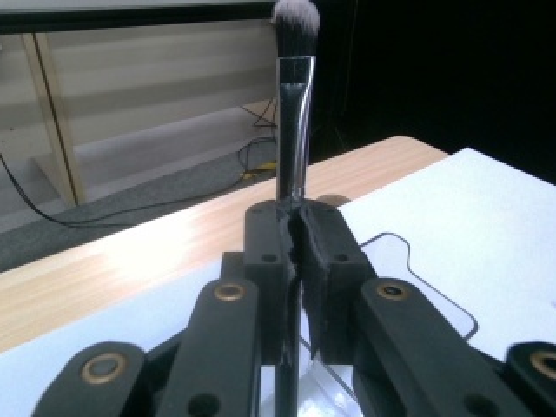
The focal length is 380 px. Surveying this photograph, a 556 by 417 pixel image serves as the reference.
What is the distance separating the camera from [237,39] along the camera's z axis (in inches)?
59.67

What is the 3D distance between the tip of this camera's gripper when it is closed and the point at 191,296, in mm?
188

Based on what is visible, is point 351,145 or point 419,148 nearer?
point 419,148

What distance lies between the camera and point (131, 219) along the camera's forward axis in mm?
1404

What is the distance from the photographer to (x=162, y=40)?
130.0 centimetres

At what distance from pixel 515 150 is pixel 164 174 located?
51.53 inches

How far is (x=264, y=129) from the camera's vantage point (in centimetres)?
206.9

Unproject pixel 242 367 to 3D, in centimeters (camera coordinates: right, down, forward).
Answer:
(-0.5, 2.3, 5.3)

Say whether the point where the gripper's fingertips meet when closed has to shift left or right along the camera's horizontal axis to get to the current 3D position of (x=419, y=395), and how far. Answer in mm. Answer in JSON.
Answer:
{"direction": "right", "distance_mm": 17}

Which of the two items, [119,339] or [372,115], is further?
[372,115]

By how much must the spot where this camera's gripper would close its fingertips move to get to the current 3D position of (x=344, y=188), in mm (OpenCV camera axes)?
(79, -32, 355)

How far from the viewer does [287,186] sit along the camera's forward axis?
11.1cm

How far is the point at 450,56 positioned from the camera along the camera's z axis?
1.060 m

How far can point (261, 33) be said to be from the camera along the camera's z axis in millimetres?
1591

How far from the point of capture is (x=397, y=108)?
1.264 meters

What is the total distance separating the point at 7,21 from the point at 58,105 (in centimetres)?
53.1

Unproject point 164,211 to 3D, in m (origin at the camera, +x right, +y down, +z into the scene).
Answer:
(-0.453, 0.010, 1.473)

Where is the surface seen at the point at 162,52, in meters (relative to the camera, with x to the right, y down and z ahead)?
(-0.414, -0.556, 1.322)

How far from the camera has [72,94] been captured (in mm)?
1177

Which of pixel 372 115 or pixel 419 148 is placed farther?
pixel 372 115

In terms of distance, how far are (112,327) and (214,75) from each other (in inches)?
56.40

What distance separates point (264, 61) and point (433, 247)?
1509mm

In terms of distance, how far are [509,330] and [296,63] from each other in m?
0.287

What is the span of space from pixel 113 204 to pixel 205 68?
0.653m

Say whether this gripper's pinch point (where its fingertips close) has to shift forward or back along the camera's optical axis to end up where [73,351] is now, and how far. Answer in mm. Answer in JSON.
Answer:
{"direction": "forward", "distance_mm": 118}

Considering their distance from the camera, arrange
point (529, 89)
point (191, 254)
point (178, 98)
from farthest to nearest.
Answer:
point (178, 98)
point (529, 89)
point (191, 254)

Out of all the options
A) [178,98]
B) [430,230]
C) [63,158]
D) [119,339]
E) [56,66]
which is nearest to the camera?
[119,339]
